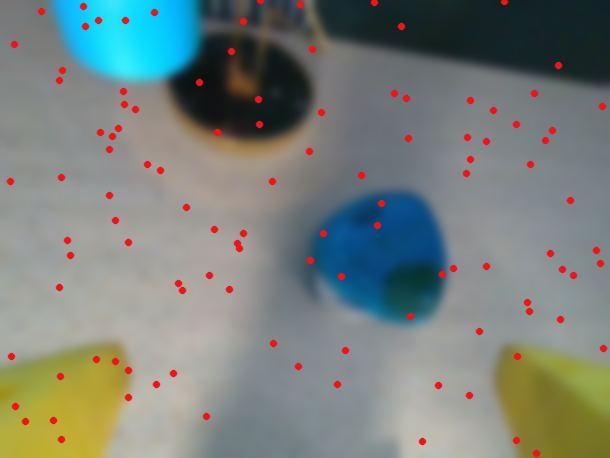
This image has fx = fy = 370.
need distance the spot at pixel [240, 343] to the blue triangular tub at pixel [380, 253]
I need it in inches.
~5.6 inches
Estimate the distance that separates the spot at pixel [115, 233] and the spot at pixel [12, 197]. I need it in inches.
~3.6 inches
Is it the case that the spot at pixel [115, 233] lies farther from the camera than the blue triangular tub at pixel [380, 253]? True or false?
true
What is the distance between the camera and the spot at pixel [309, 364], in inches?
~12.5 inches
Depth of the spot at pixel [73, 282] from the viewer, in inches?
~11.8 inches
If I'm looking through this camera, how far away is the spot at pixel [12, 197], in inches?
~12.4 inches
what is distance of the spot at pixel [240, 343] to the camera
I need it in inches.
~12.2 inches
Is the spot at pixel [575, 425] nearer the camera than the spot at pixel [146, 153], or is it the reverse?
the spot at pixel [575, 425]
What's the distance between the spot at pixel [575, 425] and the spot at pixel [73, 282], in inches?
~13.1 inches
